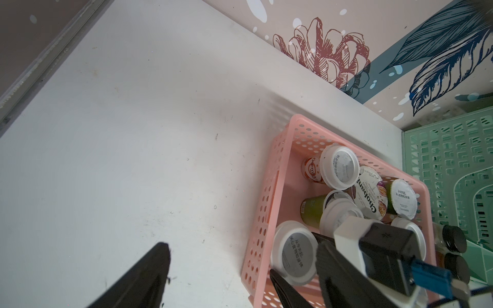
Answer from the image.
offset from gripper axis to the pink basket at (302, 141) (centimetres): right: 11.1; down: 4.7
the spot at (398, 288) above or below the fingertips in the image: below
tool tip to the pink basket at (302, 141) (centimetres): 26.7
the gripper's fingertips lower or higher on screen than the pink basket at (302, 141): lower
